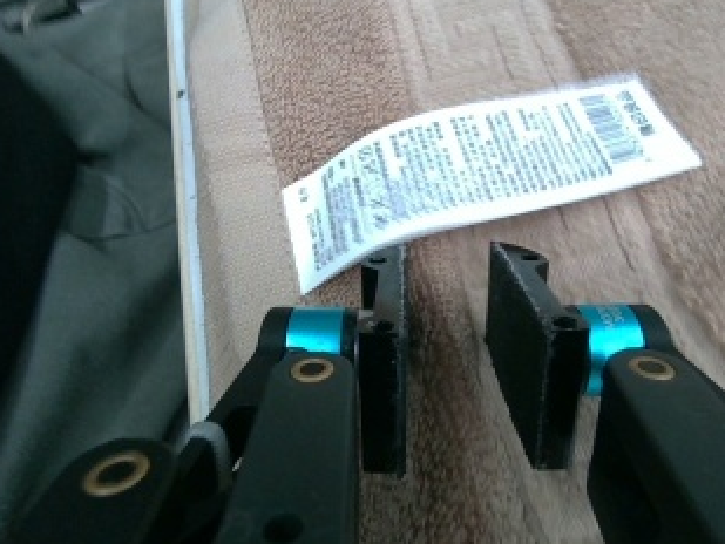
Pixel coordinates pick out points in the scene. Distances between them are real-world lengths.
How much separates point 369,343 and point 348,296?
6.5 centimetres

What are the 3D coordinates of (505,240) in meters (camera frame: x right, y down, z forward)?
(0.044, -0.010, 0.155)

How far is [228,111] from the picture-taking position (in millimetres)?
180

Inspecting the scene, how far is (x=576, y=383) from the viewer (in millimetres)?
77

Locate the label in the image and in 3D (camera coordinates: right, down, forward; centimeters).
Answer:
(486, 165), at (4.0, -3.5, 16.3)

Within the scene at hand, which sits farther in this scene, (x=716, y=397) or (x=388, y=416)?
(x=388, y=416)

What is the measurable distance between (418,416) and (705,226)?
4.17 inches

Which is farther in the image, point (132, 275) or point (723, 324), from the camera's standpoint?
point (132, 275)

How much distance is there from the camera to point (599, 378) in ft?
0.25

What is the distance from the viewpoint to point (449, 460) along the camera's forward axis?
11.4 centimetres

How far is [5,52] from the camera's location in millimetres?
276

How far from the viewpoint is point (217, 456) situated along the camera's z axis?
64 millimetres

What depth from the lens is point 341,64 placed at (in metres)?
0.18

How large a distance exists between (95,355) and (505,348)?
0.566 ft

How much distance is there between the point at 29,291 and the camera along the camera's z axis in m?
0.20

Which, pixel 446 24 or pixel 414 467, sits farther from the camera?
pixel 446 24

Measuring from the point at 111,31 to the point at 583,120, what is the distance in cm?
26.6

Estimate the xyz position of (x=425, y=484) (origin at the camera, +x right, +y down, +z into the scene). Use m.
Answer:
(0.014, 0.047, 0.113)
